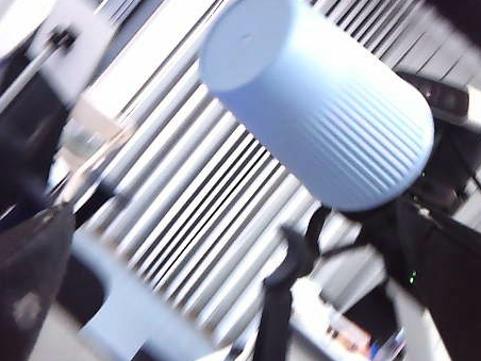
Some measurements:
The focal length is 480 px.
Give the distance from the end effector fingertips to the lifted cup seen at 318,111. About 0.173 m straight-line.
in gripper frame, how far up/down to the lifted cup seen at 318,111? Shift 0.028 m down.
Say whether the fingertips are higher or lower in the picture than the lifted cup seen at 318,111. In the picture, the fingertips appear lower than the lifted cup seen at 318,111.
